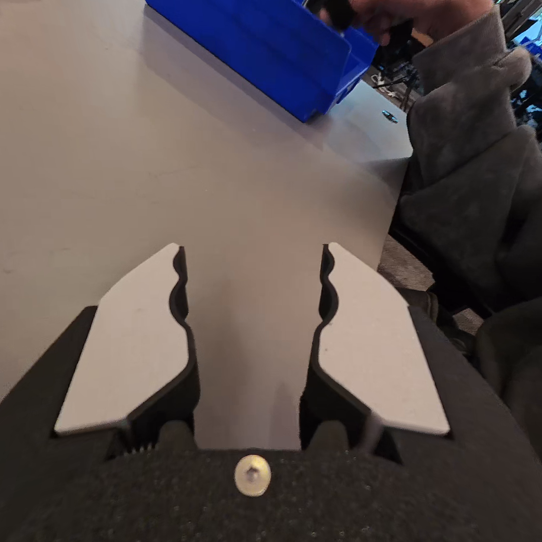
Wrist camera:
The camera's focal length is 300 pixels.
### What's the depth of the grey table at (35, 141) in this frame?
20.6 cm

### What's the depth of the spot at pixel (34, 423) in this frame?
5.8 cm

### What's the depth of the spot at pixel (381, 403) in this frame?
6.6 cm

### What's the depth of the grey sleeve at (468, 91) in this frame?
32.5 cm

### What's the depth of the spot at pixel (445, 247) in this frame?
39.3 cm

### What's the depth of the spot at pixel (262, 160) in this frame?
31.8 cm

